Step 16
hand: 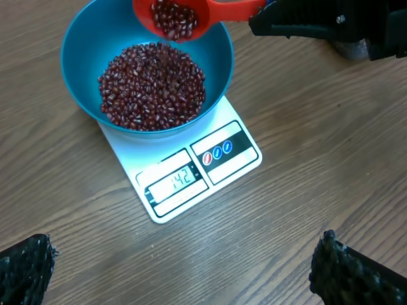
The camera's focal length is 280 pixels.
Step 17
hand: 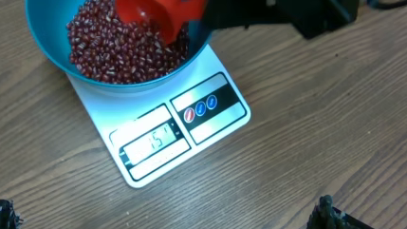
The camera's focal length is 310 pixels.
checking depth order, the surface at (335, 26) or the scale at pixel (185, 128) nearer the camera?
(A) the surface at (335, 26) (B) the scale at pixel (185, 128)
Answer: (A)
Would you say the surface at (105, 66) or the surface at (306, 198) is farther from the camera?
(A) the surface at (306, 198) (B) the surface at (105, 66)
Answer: (A)
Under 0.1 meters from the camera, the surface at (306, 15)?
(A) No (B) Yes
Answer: (A)
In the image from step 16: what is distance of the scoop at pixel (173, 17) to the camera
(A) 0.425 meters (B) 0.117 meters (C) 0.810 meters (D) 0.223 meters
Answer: (D)
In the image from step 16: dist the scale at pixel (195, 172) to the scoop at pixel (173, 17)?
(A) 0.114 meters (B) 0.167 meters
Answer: (B)
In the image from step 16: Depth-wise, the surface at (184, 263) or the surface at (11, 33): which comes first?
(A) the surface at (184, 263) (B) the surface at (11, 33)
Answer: (A)
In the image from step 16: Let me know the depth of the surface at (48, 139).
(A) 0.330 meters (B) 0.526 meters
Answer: (A)
